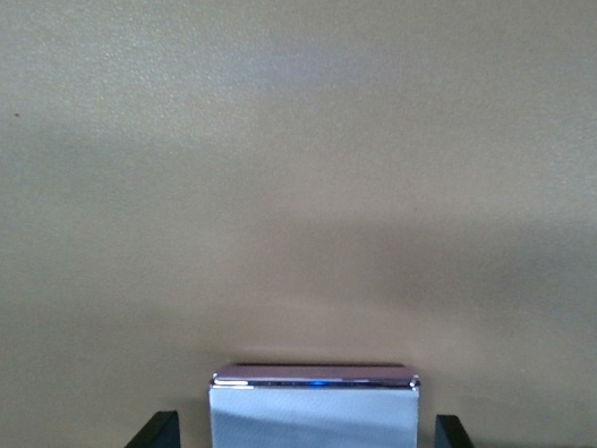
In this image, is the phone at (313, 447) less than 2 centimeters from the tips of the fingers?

Yes

